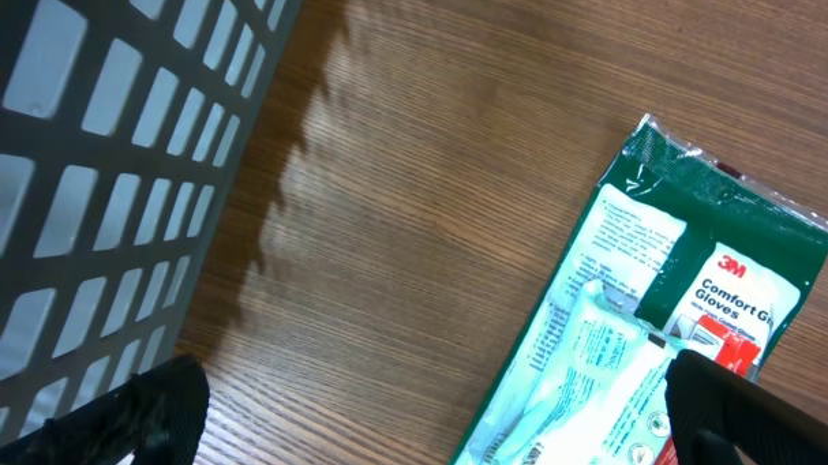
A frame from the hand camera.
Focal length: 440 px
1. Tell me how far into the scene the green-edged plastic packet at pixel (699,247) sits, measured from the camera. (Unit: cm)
25.3
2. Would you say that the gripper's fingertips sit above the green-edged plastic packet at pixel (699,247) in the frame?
no
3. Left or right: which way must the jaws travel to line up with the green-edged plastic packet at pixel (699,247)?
right
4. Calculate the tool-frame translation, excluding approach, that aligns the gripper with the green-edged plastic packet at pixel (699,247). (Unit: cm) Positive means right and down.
[15.1, 5.3]
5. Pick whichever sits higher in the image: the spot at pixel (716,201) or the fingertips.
the spot at pixel (716,201)
